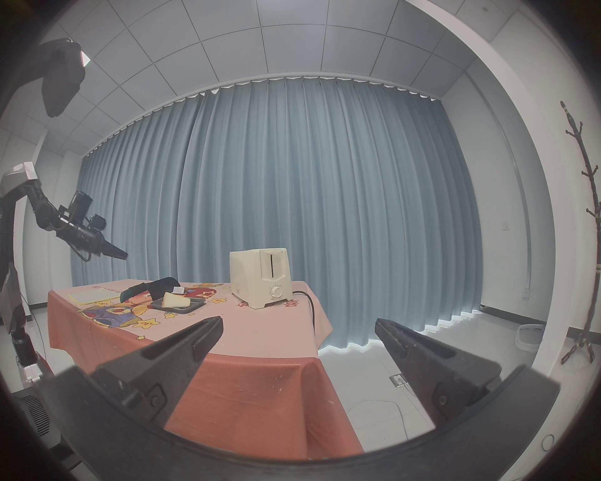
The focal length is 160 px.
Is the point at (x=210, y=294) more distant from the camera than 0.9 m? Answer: Nope
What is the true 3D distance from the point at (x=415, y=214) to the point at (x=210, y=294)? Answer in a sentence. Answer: The distance of the point at (x=415, y=214) from the point at (x=210, y=294) is about 1.64 m.
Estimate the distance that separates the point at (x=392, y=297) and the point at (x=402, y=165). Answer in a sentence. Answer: A straight line from the point at (x=392, y=297) to the point at (x=402, y=165) would be 1.23 m long.
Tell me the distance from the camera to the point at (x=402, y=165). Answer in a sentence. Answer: The estimated depth of the point at (x=402, y=165) from the camera is 1.33 m.
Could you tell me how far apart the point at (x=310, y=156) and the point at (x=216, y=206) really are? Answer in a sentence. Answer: The 3D distance between the point at (x=310, y=156) and the point at (x=216, y=206) comes to 0.92 m.
